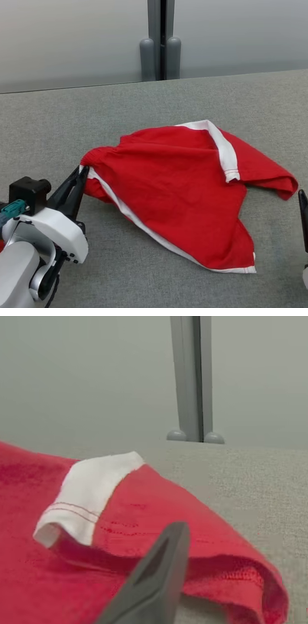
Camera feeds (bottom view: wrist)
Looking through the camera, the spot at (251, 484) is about 31.0 cm away.
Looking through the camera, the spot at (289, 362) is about 62.7 cm away.
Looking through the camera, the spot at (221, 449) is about 38.4 cm away.
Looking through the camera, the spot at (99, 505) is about 20.3 cm away.
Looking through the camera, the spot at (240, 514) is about 26.9 cm away.
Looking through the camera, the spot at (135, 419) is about 76.8 cm away.
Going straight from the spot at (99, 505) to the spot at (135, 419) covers 57.7 cm.
